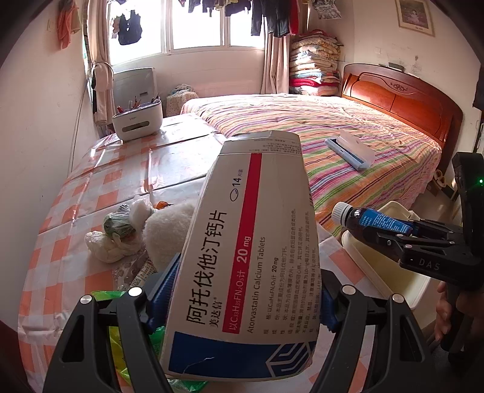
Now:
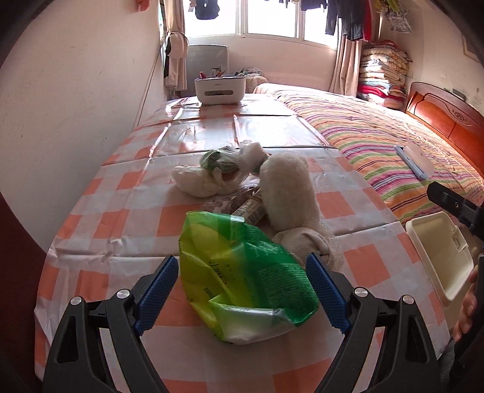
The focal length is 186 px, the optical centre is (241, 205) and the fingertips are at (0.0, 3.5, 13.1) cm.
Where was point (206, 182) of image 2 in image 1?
[110, 248]
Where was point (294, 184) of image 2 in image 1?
[172, 248]
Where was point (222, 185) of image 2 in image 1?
[125, 248]
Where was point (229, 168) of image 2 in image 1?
[126, 230]
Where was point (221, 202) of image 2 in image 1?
[123, 270]
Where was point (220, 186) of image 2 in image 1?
[123, 249]
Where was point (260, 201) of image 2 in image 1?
[152, 266]
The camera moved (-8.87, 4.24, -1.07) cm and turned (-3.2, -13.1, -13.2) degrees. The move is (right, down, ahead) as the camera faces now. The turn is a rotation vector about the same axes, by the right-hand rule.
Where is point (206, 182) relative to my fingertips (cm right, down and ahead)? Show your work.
Match in image 1: (110, 248)
Lens distortion: too large to triangulate
Depth by eye ~ 25.5 cm
Right of the camera = (x - centre x) * depth / focal length = (206 - 241) * 25.5 / 186 = -4.8 cm
Down from the camera = (y - centre y) * depth / focal length = (182 - 205) * 25.5 / 186 = -3.2 cm
From the fingertips = (right, down, depth) - fingertips = (-4.8, -3.2, 25.5) - (0.0, 3.5, 13.1) = (-4.8, -6.7, 12.4) cm
Between the fingers? no
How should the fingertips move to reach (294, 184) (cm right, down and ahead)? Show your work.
Match in image 1: (172, 248)
Lens distortion: small
With the camera's turn undone = (172, 248) rotated by (3.2, 13.1, 13.2) degrees = (211, 224)
Shift in x = 211 - 294 = -83 px
Pixels from centre = 211 - 241 = -30 px
Depth = (focal length * move right - pixels from centre * move ahead) / shift = (186 * (-8.87) - (-30) * (-1.07)) / (-83) = (-1649.82 - 32.1) / (-83) = -1681.92 / (-83) = 20.3 cm
Right of the camera = (x - centre x) * depth / focal length = (294 - 241) * 20.3 / 186 = 5.8 cm
Down from the camera = (y - centre y) * depth / focal length = (184 - 205) * 20.3 / 186 = -2.3 cm
From the fingertips = (right, down, depth) - fingertips = (5.8, -2.3, 20.3) - (0.0, 3.5, 13.1) = (5.8, -5.8, 7.2) cm
Between the fingers? no
